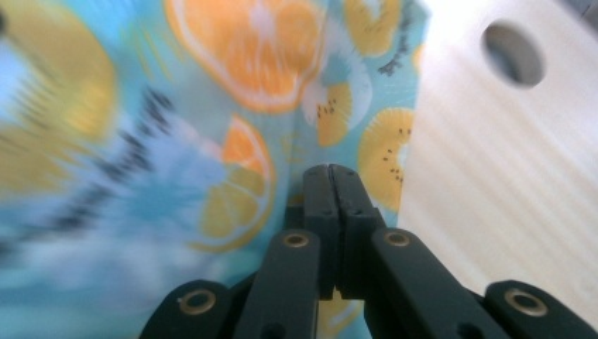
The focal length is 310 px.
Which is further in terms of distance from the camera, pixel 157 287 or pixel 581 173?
pixel 581 173

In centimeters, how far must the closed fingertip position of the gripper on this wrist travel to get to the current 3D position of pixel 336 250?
3.6

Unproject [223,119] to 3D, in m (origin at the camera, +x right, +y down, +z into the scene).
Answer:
(-0.030, -0.020, 0.124)

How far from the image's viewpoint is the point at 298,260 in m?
0.064

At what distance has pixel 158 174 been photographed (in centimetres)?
10.4

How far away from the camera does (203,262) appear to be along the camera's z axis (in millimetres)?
99

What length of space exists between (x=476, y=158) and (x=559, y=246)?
0.212ft

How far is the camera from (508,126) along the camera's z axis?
17.8cm

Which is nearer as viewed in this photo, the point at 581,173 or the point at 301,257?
the point at 301,257

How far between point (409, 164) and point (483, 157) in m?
0.047

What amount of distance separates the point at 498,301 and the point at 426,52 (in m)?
0.156

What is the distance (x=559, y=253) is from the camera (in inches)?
6.41

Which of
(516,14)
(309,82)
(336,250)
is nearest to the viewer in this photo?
(336,250)

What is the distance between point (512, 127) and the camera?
0.584ft

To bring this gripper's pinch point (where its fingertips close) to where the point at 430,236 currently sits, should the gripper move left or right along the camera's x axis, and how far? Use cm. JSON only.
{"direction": "right", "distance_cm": 5.6}

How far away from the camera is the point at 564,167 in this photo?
17.9cm

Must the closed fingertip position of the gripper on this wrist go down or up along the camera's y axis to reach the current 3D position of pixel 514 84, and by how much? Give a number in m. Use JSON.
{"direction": "up", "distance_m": 0.059}

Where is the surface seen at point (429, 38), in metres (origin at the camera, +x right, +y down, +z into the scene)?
(0.077, -0.076, 0.179)

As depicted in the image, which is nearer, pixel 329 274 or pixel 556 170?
pixel 329 274

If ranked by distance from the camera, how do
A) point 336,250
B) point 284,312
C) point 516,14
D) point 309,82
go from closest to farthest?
point 284,312, point 336,250, point 309,82, point 516,14

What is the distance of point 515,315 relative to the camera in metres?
0.052

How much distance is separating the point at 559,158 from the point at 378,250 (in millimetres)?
179

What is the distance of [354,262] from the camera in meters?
0.079

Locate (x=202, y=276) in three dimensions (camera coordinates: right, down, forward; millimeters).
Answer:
(-30, 34, 97)

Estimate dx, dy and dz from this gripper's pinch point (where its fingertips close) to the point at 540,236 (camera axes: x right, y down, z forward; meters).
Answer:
(0.121, 0.030, 0.051)

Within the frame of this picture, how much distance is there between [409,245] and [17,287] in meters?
0.104

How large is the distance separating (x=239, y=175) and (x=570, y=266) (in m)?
0.180
